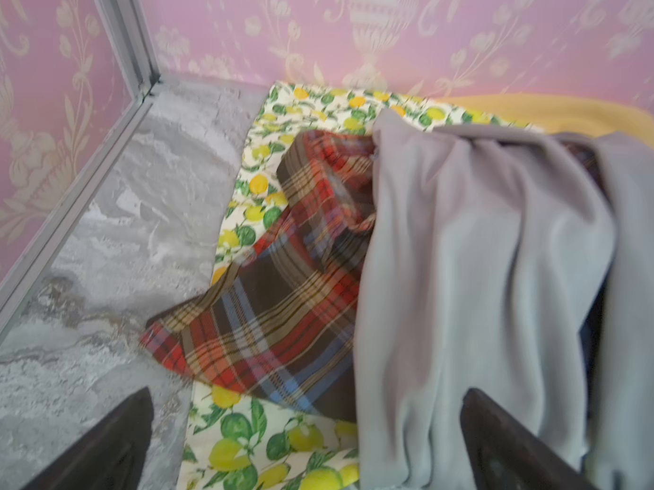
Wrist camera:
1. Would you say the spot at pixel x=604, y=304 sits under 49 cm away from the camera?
Yes
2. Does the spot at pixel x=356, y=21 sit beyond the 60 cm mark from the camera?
No
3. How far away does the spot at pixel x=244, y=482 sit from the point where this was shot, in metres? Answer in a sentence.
The spot at pixel x=244, y=482 lies at roughly 0.200 m from the camera.
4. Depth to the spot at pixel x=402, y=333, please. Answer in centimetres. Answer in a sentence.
The spot at pixel x=402, y=333 lies at roughly 20.8 cm from the camera.
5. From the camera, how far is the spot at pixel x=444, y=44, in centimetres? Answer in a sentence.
The z-distance from the camera to the spot at pixel x=444, y=44 is 39.7 cm.
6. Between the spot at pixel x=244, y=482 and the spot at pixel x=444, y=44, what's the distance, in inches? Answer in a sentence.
The actual distance between the spot at pixel x=244, y=482 and the spot at pixel x=444, y=44 is close to 18.3 in.
